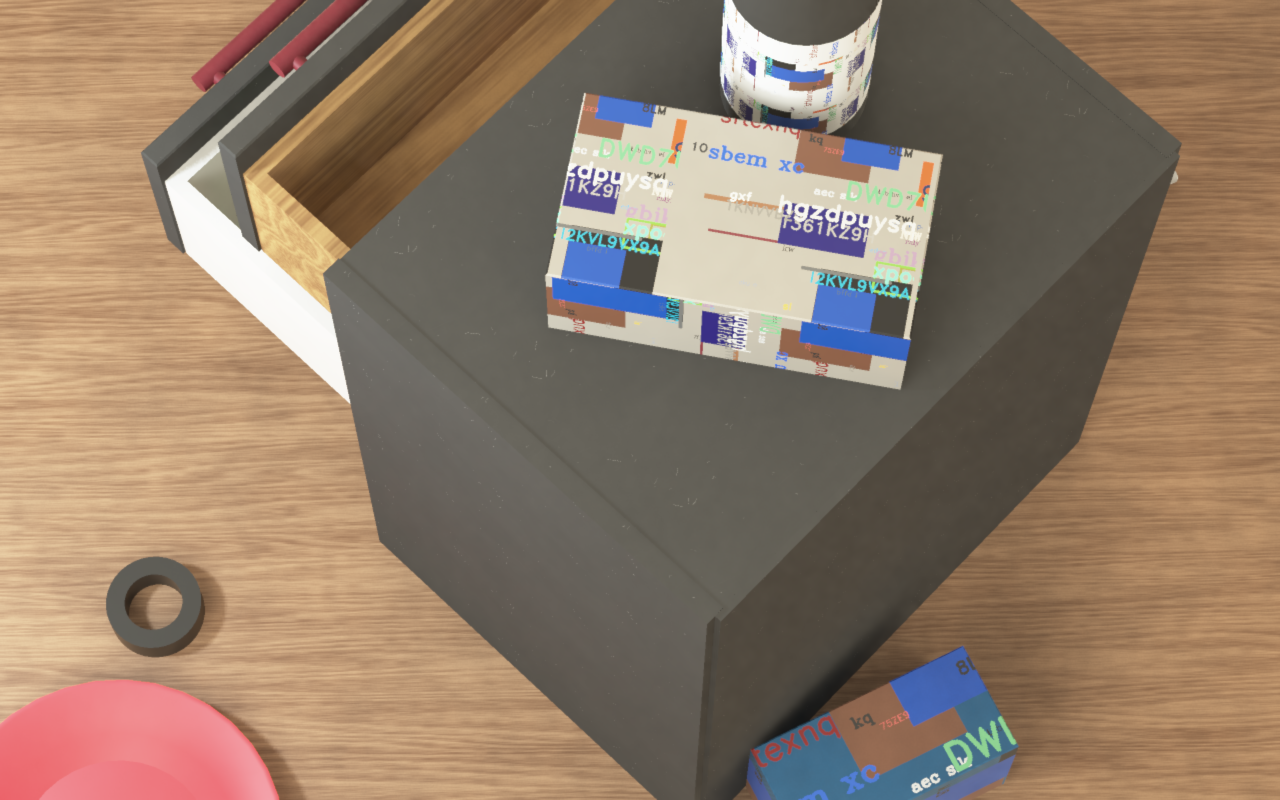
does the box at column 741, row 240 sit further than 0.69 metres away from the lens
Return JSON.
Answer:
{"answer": true}
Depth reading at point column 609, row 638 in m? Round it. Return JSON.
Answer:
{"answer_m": 1.8}
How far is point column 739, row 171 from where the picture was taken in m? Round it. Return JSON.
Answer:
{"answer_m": 1.6}
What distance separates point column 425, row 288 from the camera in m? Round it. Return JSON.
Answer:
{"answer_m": 1.6}
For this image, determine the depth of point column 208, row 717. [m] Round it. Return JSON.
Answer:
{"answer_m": 2.0}
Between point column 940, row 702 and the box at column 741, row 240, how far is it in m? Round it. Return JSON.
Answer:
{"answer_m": 0.4}
